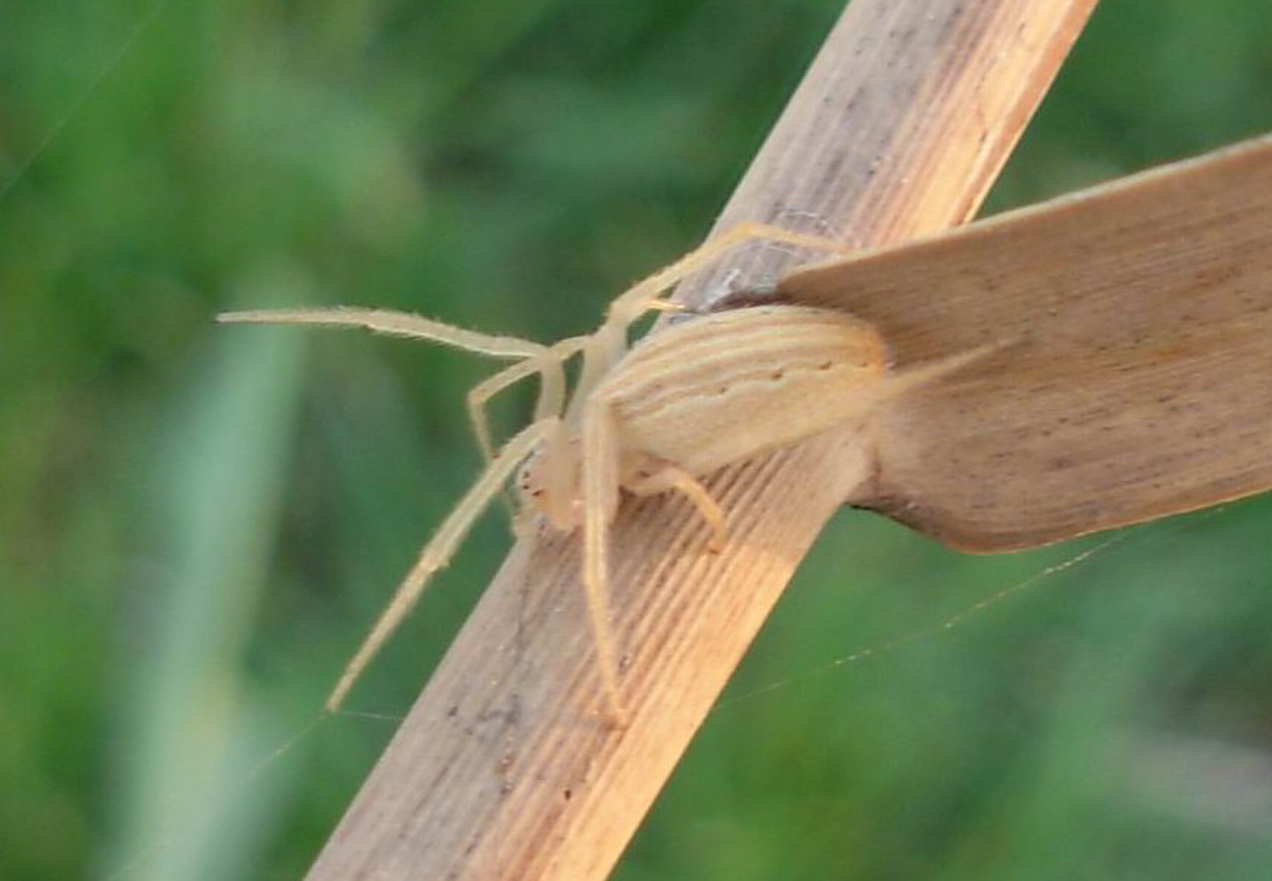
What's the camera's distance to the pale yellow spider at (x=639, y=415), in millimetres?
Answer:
approximately 57 mm
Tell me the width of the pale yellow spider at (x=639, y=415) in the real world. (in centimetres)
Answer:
approximately 1.0 cm
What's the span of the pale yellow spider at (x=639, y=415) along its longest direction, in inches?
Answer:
approximately 0.7 in
